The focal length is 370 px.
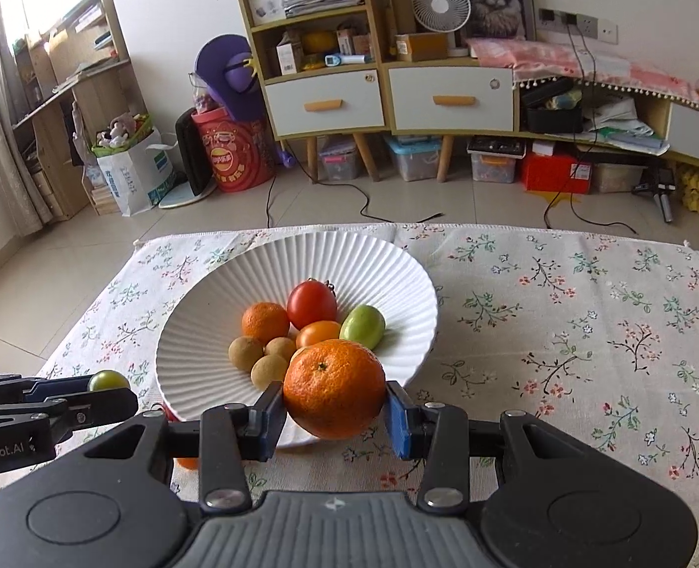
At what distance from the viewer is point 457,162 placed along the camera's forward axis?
1186 mm

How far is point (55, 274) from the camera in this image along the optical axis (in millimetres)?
1222

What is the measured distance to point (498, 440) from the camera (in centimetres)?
8.5

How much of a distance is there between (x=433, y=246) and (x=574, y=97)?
867 mm

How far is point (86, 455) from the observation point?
0.06 metres

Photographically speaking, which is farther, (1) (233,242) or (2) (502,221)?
(2) (502,221)

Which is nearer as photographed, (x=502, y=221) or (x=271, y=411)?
(x=271, y=411)

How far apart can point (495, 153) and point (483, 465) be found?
1.02 meters

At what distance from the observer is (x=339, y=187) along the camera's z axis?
48.35 inches

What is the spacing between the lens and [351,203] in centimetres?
113.7

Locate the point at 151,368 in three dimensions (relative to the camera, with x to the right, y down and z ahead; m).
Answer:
(-0.180, 0.075, 0.297)

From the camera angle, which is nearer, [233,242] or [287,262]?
[287,262]

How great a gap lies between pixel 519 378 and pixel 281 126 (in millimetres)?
1107

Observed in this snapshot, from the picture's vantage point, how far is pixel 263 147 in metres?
1.33

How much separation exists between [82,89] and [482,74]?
158.6 centimetres

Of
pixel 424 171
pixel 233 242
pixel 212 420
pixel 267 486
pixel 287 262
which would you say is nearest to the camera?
pixel 212 420

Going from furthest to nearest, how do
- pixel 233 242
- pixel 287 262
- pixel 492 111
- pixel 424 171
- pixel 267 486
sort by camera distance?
pixel 424 171, pixel 492 111, pixel 233 242, pixel 287 262, pixel 267 486

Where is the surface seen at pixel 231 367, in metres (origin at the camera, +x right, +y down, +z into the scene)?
(-0.087, 0.061, 0.260)

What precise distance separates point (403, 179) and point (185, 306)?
1.04 meters

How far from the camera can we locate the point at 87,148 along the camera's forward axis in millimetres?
1274

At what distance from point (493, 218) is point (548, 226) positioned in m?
0.16

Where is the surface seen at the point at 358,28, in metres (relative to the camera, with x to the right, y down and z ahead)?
(0.040, -0.854, 1.024)

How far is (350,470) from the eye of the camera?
20.5cm
